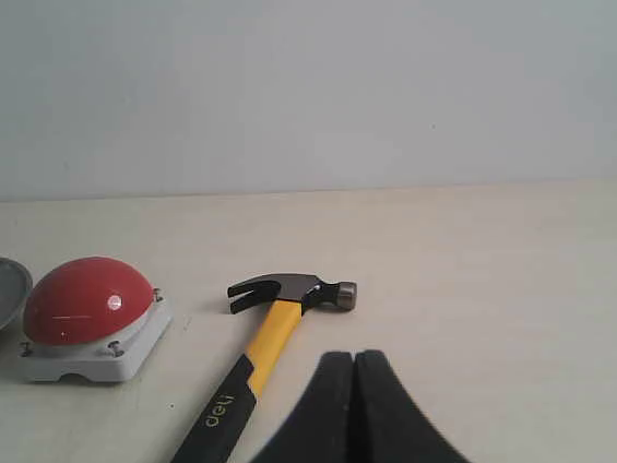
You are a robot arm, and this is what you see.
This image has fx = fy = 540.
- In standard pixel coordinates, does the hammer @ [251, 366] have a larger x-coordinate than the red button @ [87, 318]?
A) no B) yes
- B
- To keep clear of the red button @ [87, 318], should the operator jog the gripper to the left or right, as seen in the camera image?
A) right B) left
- A
